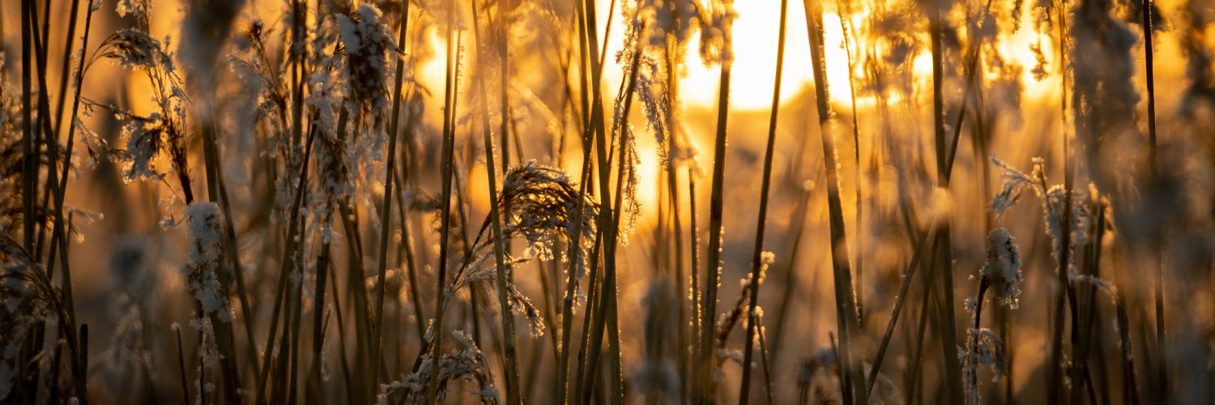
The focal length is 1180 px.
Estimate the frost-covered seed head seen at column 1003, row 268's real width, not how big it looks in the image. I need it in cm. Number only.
4.1
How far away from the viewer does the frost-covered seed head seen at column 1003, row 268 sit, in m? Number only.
1.197
